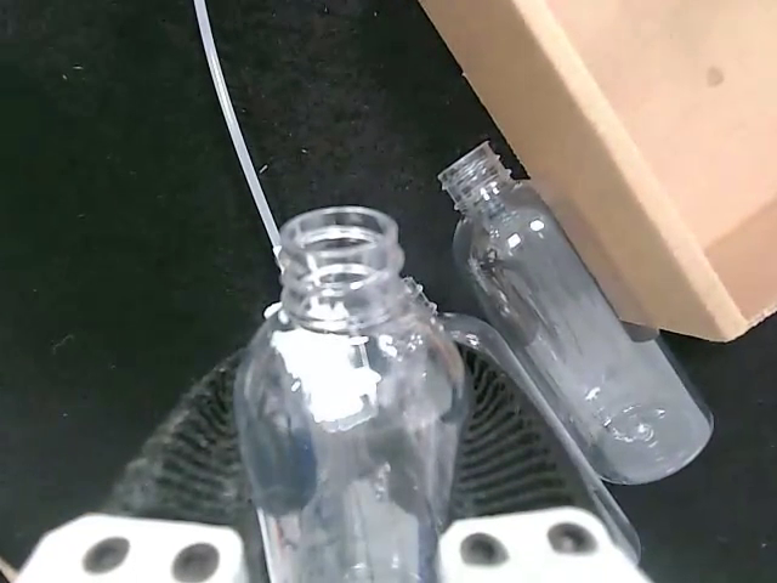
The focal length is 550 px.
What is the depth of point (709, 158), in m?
0.197
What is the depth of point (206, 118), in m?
0.179
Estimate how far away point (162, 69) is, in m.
0.177
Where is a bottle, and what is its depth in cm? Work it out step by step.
Position in the image: (624, 403)
Endpoints: (457, 161), (674, 472)
Size in pixels = √((674 − 457)² + (472 − 161)²) = 379 px
Real size ≈ 11.5 cm
Depth = focal length × real size / size in pixels = 550 × 11.5 / 379 = 16.7 cm
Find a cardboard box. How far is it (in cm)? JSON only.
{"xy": [633, 103], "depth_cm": 19.3}
